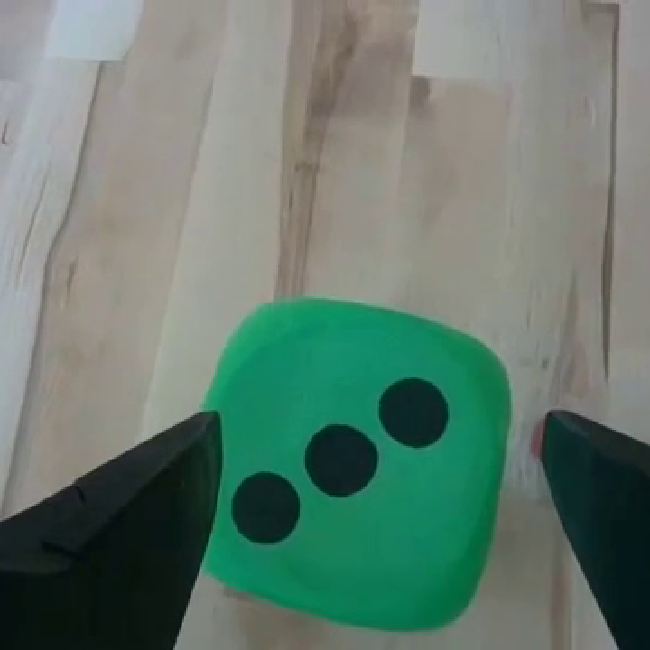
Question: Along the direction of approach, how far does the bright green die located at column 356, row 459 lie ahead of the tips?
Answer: 0.027 m.

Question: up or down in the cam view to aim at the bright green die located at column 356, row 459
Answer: Down.

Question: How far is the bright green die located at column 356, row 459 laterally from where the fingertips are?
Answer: 0.005 m left.

